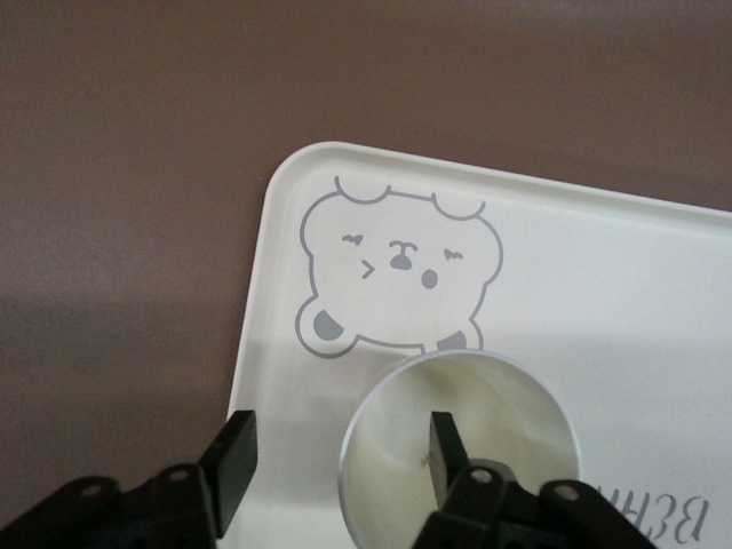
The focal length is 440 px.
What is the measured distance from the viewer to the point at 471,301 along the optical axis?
8.86 inches

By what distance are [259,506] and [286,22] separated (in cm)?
24.4

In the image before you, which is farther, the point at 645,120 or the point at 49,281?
the point at 645,120

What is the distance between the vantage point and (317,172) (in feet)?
0.731

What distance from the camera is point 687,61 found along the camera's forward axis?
0.250 m

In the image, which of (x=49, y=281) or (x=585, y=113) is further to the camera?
(x=585, y=113)

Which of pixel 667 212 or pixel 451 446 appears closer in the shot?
pixel 451 446

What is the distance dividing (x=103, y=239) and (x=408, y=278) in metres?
0.151

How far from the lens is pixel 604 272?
232 millimetres

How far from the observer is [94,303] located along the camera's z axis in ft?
0.695

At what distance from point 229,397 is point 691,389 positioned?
0.778ft

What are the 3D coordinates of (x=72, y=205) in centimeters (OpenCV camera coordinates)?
(-14.5, -3.6, 21.5)

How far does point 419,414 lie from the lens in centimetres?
20.9

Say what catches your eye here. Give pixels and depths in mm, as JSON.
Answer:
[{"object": "bear drawing", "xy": [396, 269], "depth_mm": 223}]

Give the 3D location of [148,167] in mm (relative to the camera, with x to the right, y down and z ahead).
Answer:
(-111, -56, 220)

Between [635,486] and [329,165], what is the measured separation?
0.737 feet

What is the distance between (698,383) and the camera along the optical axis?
231 mm

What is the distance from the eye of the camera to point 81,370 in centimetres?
20.9
